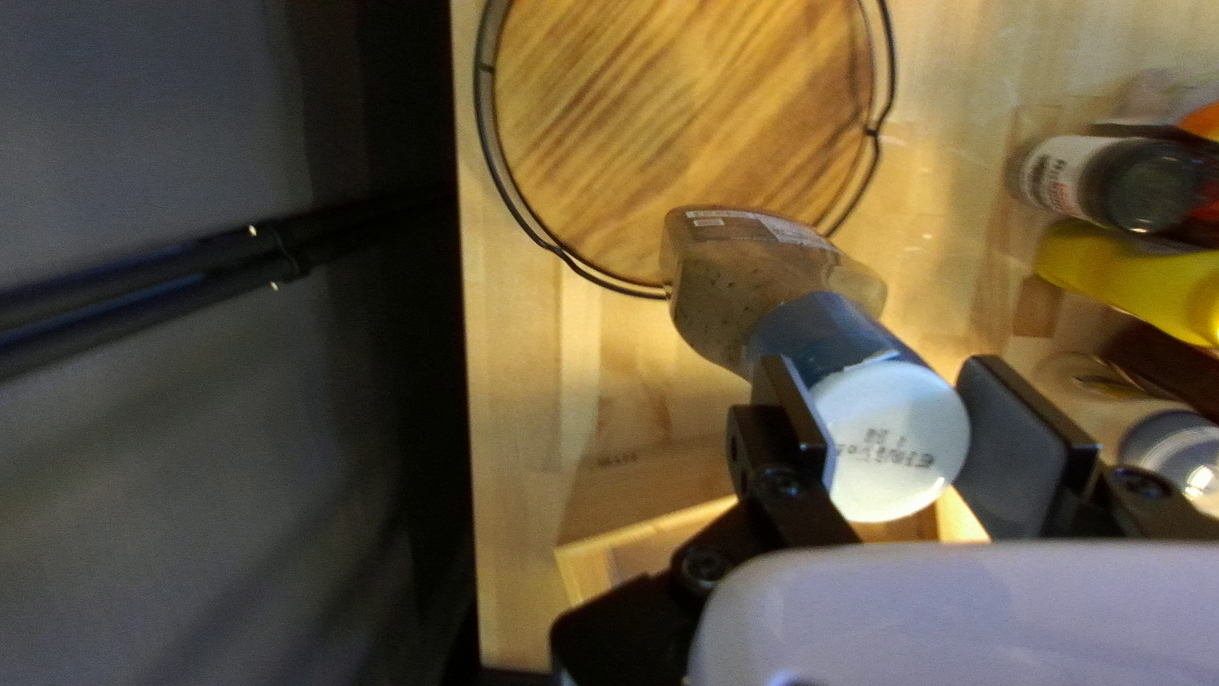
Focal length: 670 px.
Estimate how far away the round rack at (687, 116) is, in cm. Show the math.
True size ≈ 25.1 cm
Edges: (486, 149), (877, 149)
Size in the image = 877 - 486 = 391 px
Depth = focal length × true size / size in the image = 670 × 25.1 / 391 = 43.0 cm
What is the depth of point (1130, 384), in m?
0.409
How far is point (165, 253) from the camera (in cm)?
43.1
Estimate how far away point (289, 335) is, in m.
0.545
